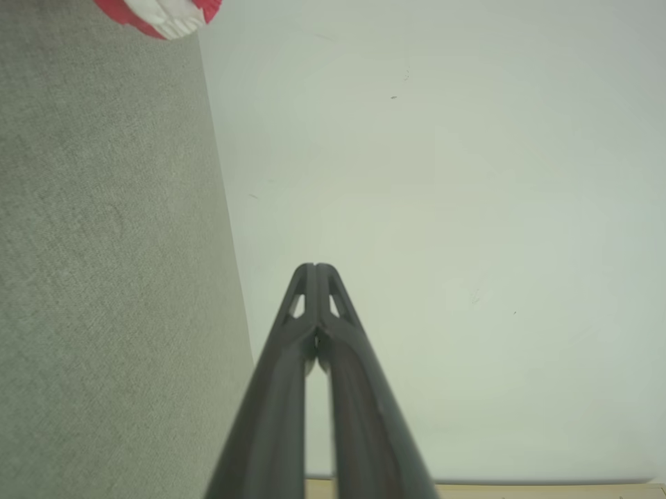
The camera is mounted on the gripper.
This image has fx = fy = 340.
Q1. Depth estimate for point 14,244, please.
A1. 12.0cm

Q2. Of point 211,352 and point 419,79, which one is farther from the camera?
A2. Point 419,79

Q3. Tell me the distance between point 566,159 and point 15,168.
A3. 61.2cm

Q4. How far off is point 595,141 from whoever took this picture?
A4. 49.0cm

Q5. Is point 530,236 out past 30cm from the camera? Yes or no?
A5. Yes

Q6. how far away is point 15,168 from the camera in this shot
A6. 12.0cm

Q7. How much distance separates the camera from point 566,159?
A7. 50.7cm

